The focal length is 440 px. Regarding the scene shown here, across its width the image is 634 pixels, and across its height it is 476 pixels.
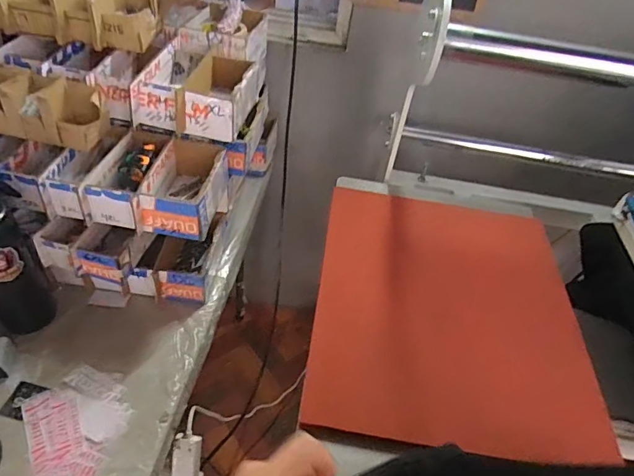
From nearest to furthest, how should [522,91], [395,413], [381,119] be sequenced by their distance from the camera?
[395,413], [381,119], [522,91]

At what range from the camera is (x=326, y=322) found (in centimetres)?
63.2

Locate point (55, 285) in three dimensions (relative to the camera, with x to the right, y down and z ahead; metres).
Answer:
(-0.459, 0.083, 0.773)

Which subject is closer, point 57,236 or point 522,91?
point 57,236

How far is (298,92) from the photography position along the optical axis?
3.555 feet

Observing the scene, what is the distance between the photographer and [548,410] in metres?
0.588

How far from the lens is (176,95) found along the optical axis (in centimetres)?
67.5

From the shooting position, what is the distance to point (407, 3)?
2.977 ft

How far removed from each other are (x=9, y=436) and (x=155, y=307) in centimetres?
26.4

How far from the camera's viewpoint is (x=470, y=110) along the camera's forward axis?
1.402m

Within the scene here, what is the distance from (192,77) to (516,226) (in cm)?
62.3

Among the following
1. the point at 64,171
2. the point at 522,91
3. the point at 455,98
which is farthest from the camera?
the point at 455,98

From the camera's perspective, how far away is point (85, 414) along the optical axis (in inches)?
24.91

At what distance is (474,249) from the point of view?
0.722 m

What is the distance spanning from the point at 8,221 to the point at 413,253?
59.8 centimetres

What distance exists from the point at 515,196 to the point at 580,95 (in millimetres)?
303

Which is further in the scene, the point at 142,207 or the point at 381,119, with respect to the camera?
the point at 381,119

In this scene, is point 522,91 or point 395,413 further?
point 522,91

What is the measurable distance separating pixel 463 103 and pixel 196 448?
122.8 centimetres

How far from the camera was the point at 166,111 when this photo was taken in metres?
0.712

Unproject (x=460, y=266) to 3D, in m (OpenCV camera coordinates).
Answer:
(0.230, 0.046, 0.704)

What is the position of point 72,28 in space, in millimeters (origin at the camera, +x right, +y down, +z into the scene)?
(-403, -344, 724)

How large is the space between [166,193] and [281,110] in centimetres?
46.6
